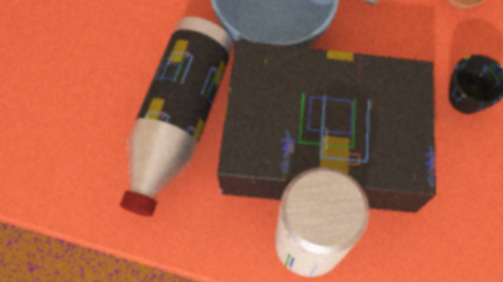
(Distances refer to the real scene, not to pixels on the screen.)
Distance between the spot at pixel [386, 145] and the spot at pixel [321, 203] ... 11.6 cm
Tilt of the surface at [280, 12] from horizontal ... 0 degrees
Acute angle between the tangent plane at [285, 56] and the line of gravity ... 90 degrees
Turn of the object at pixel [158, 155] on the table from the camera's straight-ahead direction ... 18 degrees
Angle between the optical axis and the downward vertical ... 23 degrees
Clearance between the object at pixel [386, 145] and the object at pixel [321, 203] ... 0.5 cm
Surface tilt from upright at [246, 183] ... 1 degree
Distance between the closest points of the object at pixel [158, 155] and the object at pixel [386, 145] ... 0.7 cm
